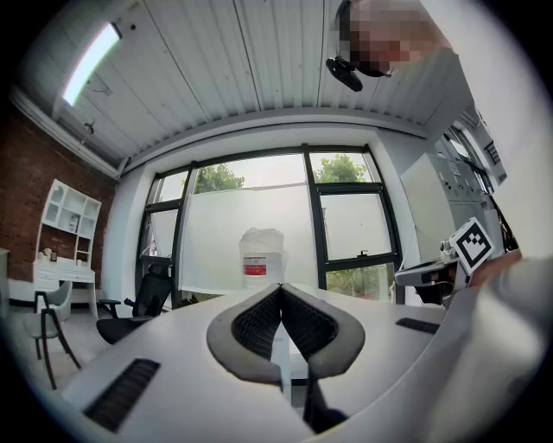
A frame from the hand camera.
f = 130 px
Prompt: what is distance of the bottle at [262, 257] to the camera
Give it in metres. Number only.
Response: 0.7

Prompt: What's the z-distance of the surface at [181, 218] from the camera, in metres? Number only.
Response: 1.5

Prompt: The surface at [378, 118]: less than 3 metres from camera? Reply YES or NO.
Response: YES

